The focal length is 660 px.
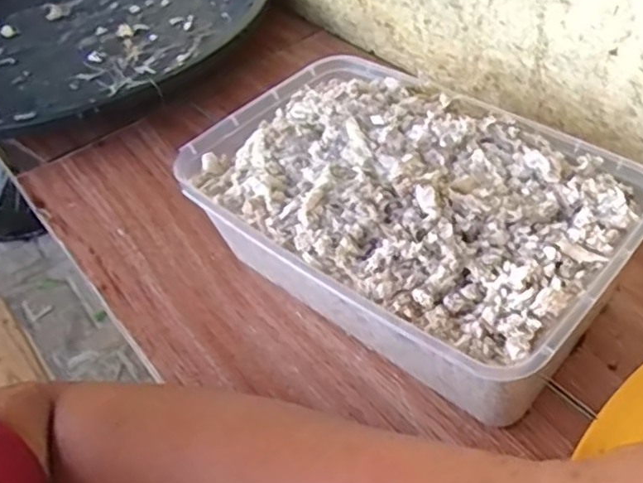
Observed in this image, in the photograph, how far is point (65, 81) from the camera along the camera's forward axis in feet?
2.016

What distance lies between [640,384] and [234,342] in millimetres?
231

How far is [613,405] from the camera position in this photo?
30.8cm

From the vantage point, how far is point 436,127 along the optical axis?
0.371m

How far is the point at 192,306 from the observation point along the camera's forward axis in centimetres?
43.6

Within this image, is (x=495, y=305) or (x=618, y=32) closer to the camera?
(x=495, y=305)

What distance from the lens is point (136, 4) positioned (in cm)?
73.1

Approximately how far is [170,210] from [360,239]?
21.1 cm

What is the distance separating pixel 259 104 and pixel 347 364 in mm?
181

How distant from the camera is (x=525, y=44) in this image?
447 mm

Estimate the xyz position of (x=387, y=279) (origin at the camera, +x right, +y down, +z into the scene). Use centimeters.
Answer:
(3.4, 1.8, 32.0)

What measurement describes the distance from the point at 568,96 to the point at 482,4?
93 millimetres

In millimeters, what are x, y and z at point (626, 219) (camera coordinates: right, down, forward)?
(155, -11, 315)

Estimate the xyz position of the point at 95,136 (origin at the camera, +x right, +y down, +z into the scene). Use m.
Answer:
(-0.181, -0.088, 0.577)

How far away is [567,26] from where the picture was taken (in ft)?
1.329

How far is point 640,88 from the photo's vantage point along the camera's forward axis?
0.382 meters

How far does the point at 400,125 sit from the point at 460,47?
17.5 centimetres

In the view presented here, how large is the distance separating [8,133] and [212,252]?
0.200 metres

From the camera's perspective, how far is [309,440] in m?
0.268
